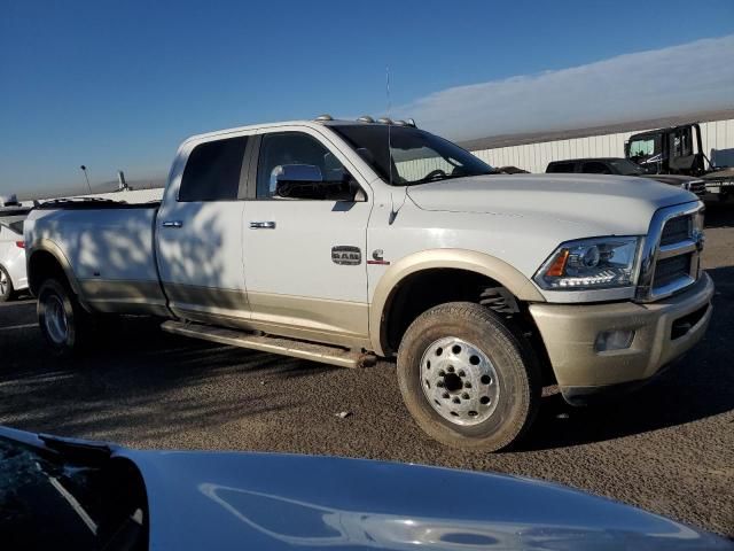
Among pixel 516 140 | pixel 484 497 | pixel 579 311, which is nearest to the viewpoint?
pixel 484 497

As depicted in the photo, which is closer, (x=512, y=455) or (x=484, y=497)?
(x=484, y=497)

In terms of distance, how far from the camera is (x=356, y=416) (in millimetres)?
4473

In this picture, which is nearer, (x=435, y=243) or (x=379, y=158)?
(x=435, y=243)

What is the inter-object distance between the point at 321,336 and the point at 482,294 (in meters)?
1.22

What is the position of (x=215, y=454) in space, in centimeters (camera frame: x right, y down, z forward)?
(-49, 58, 202)

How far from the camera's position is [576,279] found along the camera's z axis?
3318 mm

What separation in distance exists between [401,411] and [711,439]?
196 centimetres

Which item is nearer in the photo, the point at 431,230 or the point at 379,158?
the point at 431,230

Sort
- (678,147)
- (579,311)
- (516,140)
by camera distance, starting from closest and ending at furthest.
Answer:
1. (579,311)
2. (678,147)
3. (516,140)

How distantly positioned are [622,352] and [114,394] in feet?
13.6

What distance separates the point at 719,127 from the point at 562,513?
71.6 feet

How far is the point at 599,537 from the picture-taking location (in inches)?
62.1

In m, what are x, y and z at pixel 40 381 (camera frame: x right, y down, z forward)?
(-3.12, 1.01, 5.96)

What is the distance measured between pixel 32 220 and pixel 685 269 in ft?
20.7

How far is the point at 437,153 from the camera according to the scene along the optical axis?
202 inches

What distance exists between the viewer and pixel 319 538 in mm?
1474

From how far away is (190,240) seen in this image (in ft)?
17.1

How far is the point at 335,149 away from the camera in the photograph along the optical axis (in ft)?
14.6

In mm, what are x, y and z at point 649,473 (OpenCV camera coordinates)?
(1510, 1057, 3330)

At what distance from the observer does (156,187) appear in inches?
1157

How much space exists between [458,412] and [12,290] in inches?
381

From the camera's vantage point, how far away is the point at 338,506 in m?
1.65
